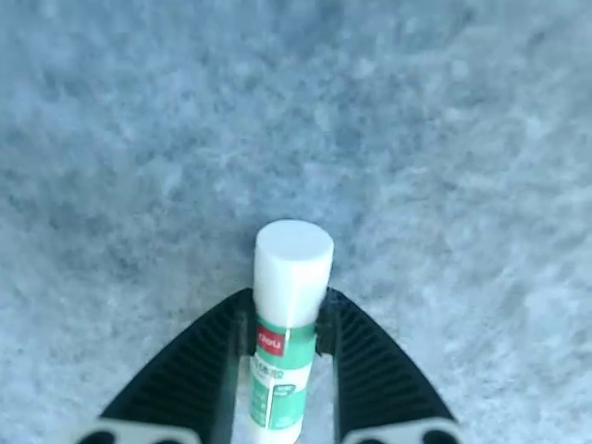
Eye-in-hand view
Query: The glue stick at (289, 305) and pixel (571, 38): which of them is farther from the lens?
1) pixel (571, 38)
2) the glue stick at (289, 305)
Result: 2)
Query: Find the distance between pixel (306, 338) and the camera.
1) 2.5 in
2) 4.6 in
Result: 2)
Query: Tell me how far into the scene pixel (222, 260) sits, measured from the camera.
1) 4.9 in
2) 2.3 in
Result: 1)
Query: Out of pixel (271, 252) and pixel (256, 406), which one is the farther away?
1) pixel (256, 406)
2) pixel (271, 252)
Result: 1)
Query: depth of pixel (380, 216)
1) 1.8 in
2) 1.1 in
3) 4.4 in
4) 2.8 in
Result: 3)
Query: What distance separates pixel (504, 19) from the camera?
1) 0.7 in
2) 3.2 in
3) 1.5 in
Result: 2)
Query: Tell me the distance between the glue stick at (289, 305) and pixel (222, 260).
1) 0.5 in
2) 1.1 in
Result: 2)
